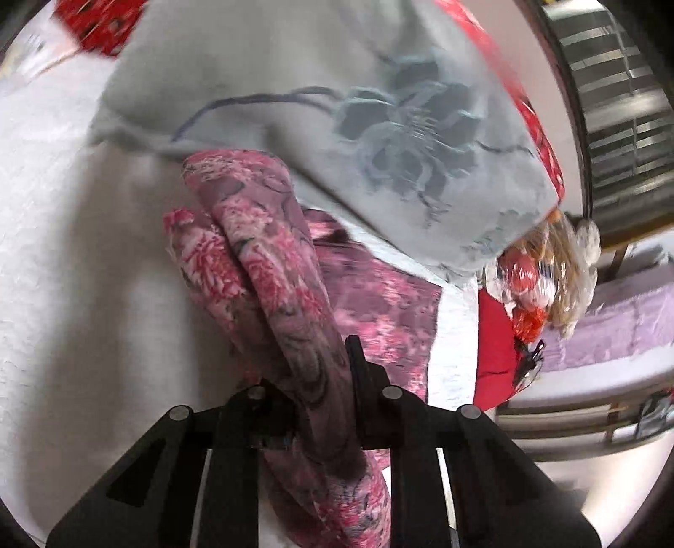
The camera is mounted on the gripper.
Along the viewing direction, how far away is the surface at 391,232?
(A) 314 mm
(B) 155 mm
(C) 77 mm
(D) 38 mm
A
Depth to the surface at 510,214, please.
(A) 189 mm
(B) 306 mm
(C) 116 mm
B
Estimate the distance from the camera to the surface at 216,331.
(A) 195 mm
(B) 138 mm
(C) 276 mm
A
